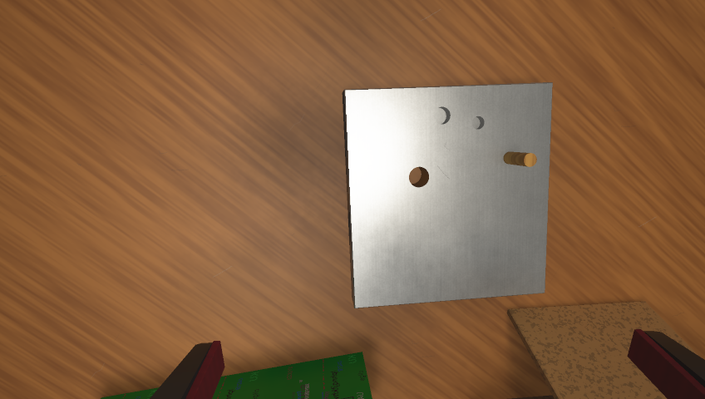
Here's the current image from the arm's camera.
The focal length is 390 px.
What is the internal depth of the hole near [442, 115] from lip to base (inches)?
0.2
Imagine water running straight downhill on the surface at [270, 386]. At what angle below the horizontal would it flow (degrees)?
90
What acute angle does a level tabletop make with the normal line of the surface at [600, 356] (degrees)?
22
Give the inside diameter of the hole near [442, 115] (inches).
0.3
